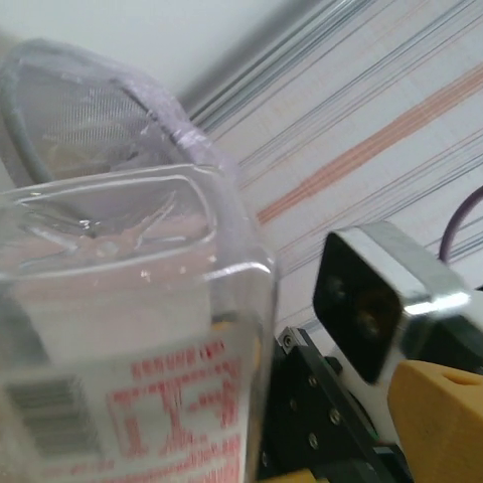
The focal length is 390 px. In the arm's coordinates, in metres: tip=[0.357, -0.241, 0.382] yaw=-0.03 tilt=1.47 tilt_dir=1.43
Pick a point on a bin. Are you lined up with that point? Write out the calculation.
Bin: pixel (48, 111)
Where the gripper would land if lowered vertically: (189, 382)
Gap right in the image ≈ -0.067 m
Gap up in the image ≈ 0.335 m
Image right, in the arm's axes = (cos(yaw), sin(yaw)) = (cos(-0.03), sin(-0.03)) = (1.000, -0.030)
Image up, in the arm's axes = (-sin(yaw), cos(yaw)) = (0.030, 1.000)
Move = gap right · image right + gap up · image up = -0.067 · (1.000, -0.030) + 0.335 · (0.030, 1.000) = (-0.057, 0.337) m
Goal = tip + move = (0.357, -0.241) + (-0.057, 0.337) = (0.300, 0.096) m
Length of the move = √((-0.057)² + 0.337²) = 0.342 m
Lined up (within 0.02 m)? 0.342 ≥ 0.02, so no
